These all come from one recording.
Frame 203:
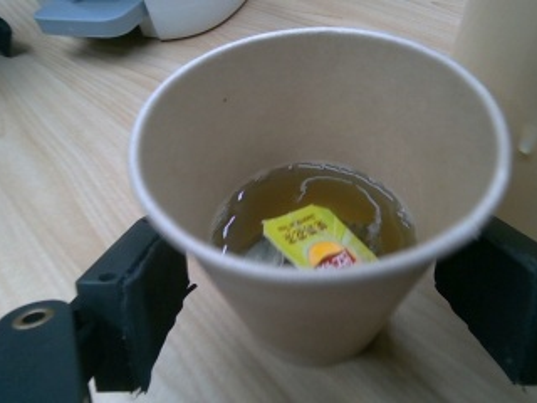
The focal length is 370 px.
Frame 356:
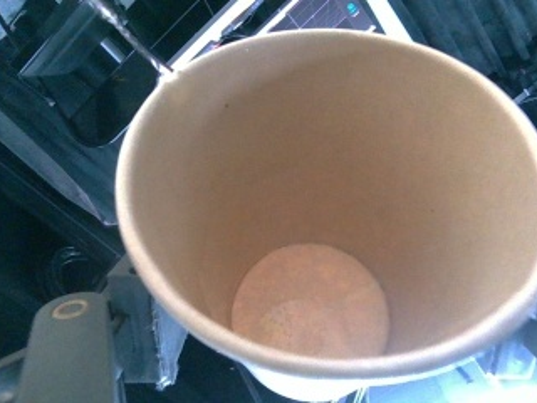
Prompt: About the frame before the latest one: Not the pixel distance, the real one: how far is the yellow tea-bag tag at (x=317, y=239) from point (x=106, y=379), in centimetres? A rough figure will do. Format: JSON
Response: {"estimate_cm": 5}

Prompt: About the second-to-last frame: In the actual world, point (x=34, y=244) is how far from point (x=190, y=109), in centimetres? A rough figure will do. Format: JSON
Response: {"estimate_cm": 13}

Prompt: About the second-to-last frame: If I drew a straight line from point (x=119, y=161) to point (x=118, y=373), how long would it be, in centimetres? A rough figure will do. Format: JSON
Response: {"estimate_cm": 14}

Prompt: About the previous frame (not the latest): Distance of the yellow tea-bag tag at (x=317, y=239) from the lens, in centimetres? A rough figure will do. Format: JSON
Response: {"estimate_cm": 9}

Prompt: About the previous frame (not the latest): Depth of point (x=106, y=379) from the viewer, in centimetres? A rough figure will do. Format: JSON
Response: {"estimate_cm": 7}

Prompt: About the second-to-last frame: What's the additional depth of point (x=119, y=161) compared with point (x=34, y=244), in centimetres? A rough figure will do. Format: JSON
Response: {"estimate_cm": 3}

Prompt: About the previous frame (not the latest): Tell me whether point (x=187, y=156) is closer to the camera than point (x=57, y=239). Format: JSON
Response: {"estimate": true}

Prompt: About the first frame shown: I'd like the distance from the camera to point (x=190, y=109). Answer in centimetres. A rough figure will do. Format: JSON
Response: {"estimate_cm": 8}

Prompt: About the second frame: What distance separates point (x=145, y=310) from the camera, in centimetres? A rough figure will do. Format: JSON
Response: {"estimate_cm": 7}

